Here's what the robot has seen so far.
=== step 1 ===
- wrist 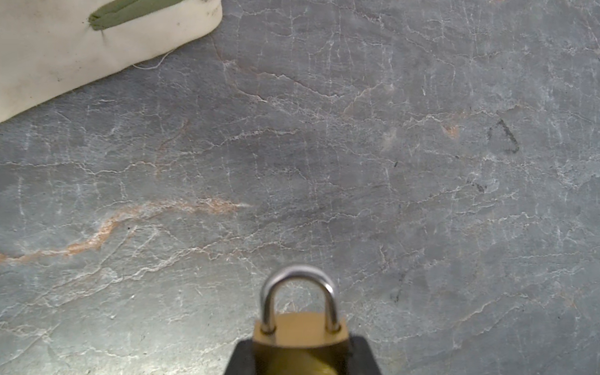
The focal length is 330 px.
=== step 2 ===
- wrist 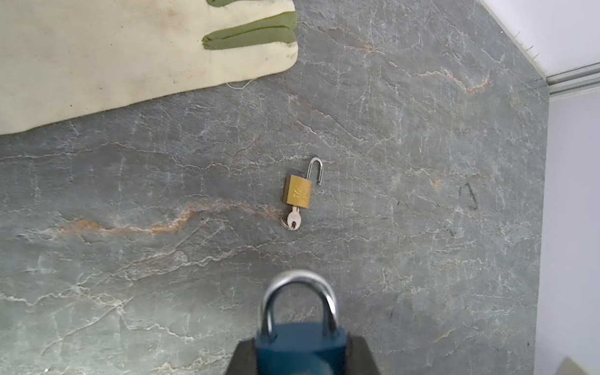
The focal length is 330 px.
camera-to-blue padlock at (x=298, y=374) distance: 0.08 meters
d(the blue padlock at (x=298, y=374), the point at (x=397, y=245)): 0.32 meters
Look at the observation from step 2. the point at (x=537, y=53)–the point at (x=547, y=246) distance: 0.34 meters
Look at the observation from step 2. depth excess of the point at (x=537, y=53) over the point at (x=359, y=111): 0.28 meters
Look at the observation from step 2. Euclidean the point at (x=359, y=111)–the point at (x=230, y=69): 0.15 meters
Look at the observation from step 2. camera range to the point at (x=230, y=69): 0.27 meters
